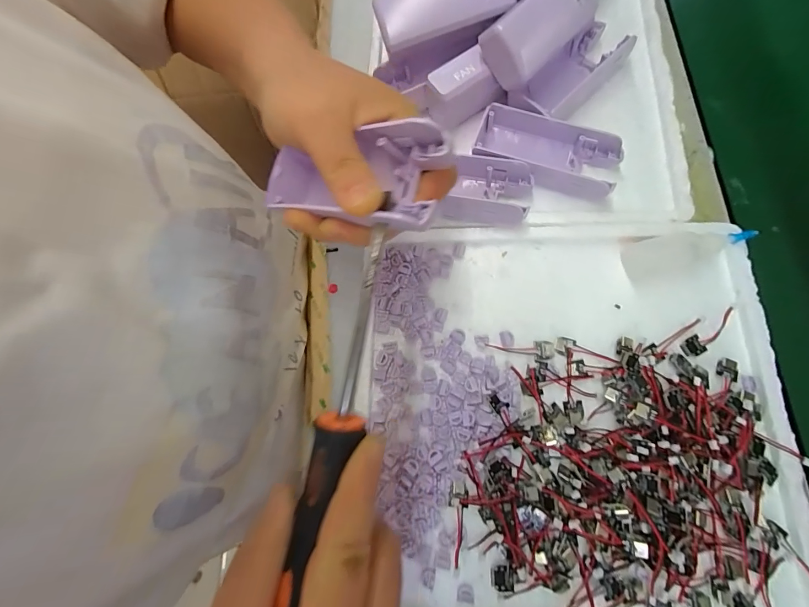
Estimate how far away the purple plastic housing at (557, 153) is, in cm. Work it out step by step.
Edge pixels: (479, 128), (617, 167)
Real span ≈ 11.0 cm
Apparent span = √((617 - 479)² + (167 - 128)²) = 143 px
Focal length ≈ 380 px
Distance = focal length × real span / apparent span = 380 × 11.0 / 143 = 29.2 cm
